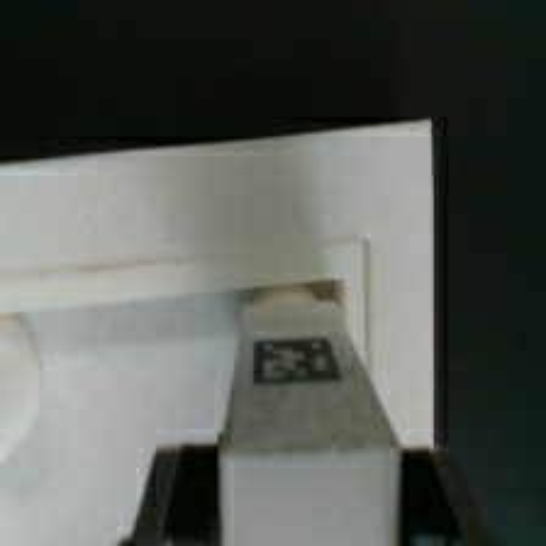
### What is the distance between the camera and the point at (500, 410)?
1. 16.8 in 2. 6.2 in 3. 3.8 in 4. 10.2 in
2. 6.2 in

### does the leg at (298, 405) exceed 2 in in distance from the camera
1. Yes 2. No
1. Yes

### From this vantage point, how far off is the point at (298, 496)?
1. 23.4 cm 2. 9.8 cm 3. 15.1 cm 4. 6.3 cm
4. 6.3 cm

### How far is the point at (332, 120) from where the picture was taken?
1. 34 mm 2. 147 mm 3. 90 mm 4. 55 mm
2. 147 mm

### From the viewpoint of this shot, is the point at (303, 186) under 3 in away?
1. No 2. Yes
1. No

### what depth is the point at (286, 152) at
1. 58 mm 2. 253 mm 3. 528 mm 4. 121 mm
4. 121 mm

